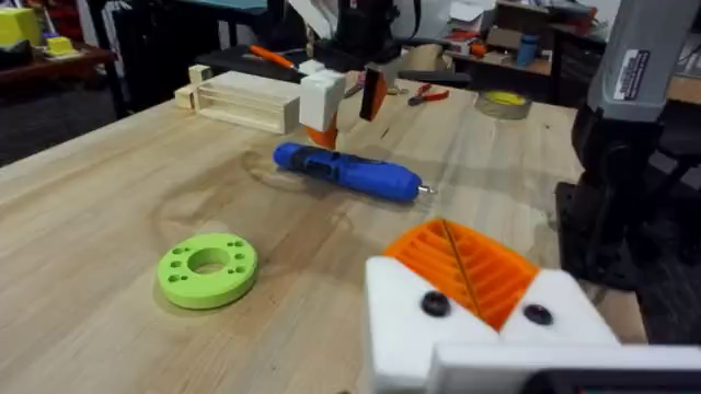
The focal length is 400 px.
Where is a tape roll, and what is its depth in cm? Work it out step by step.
Pixel: (500, 104)
Edge pixels: (477, 97), (528, 112)
Size in the image = √((528 − 477)² + (112 − 97)²) = 53 px
Physical size ≈ 10.3 cm
Distance from the camera = focal length × physical size ÷ size in the image = 400 × 10.3 ÷ 53 = 77.7 cm
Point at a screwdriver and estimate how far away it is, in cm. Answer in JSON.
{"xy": [378, 178], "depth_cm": 49.6}
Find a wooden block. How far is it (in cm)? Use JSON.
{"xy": [200, 74], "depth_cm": 75.8}
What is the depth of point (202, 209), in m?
0.478
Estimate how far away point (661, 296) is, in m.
1.467
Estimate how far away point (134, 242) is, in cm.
42.2
